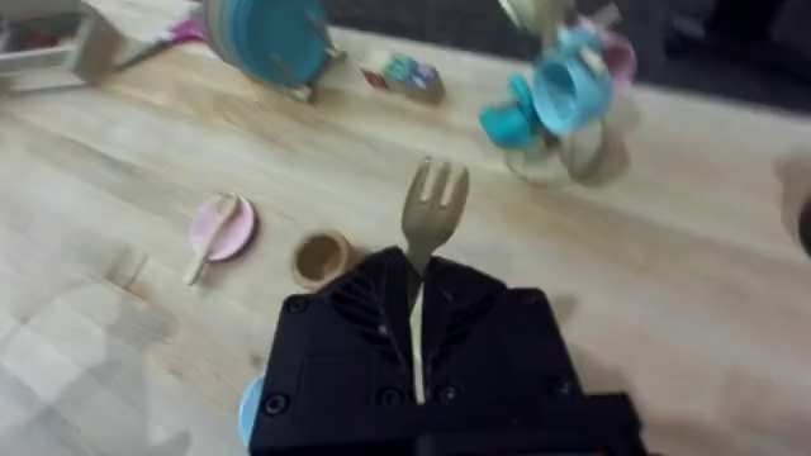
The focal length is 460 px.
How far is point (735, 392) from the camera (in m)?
0.348
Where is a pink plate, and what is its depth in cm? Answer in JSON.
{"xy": [232, 240], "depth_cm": 50.9}
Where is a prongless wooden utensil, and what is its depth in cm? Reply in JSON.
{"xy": [229, 203], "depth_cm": 51.8}
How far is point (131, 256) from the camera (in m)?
0.548
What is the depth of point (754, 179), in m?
0.401
